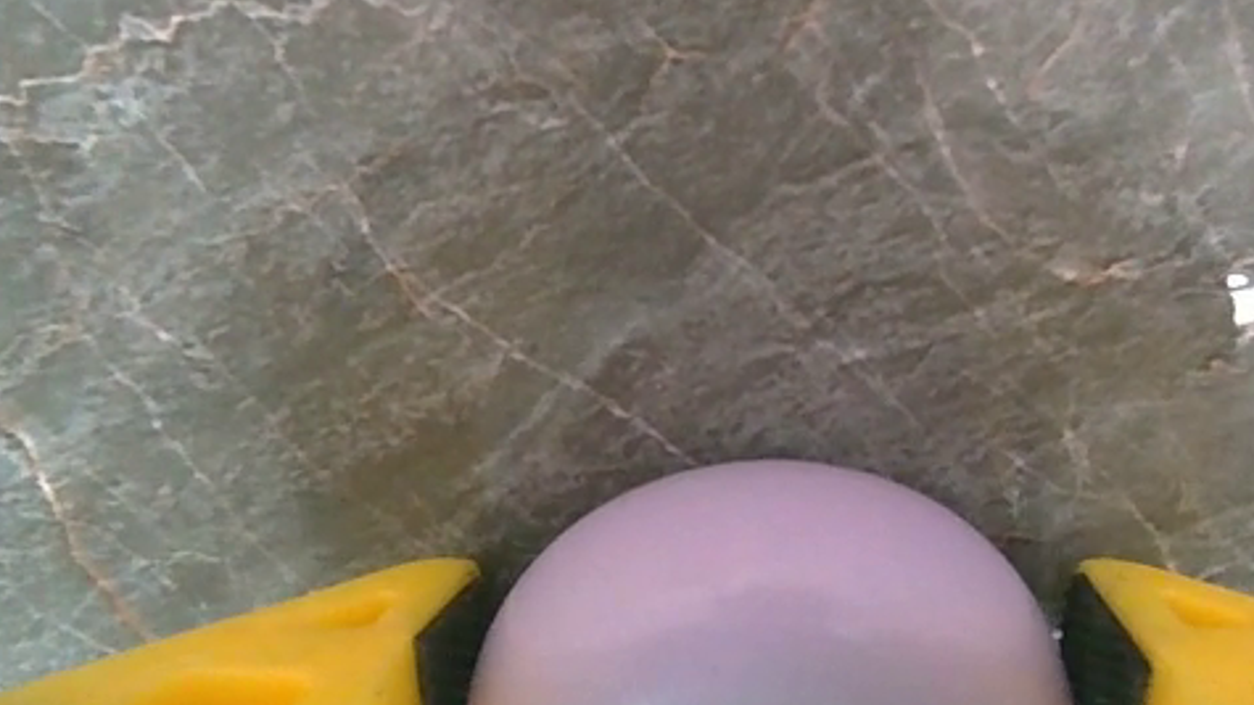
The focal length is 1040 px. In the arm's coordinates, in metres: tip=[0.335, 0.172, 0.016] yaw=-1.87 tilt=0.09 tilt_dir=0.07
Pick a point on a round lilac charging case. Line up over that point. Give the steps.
Round lilac charging case: pixel (769, 664)
Spot straight below the gripper: (777, 606)
Offset right in the picture ≈ 0.000 m
Offset up in the picture ≈ 0.009 m, ignoring height (the point only appears below the landing spot because of the viewpoint)
Picture right, in the arm's axes = (cos(yaw), sin(yaw)) = (cos(-1.87), sin(-1.87)) = (-0.295, -0.956)
Picture up, in the arm's axes = (-sin(yaw), cos(yaw)) = (0.956, -0.295)
Move = offset right × picture right + offset up × picture up = 0.000 × (-0.295, -0.956) + 0.009 × (0.956, -0.295) = (0.009, -0.003) m
Goal = tip + move = (0.335, 0.172) + (0.009, -0.003) = (0.344, 0.169) m
Length of the move = √(0.009² + (-0.003)²) = 0.009 m
Lined up before the move (within 0.02 m)? 0.009 < 0.02, so yes
